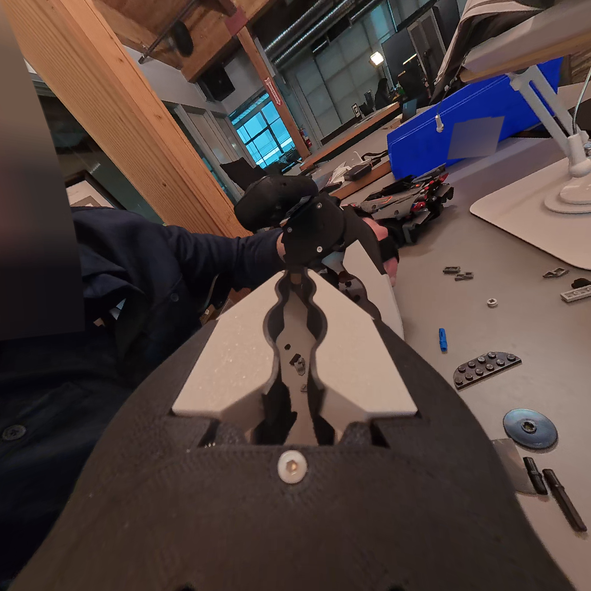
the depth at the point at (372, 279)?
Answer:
approximately 225mm
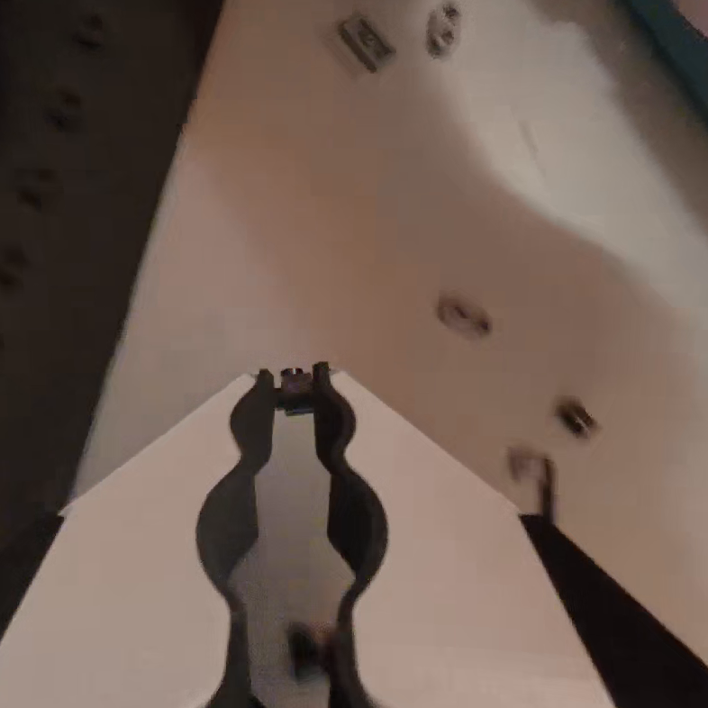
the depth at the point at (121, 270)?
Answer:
approximately 185mm
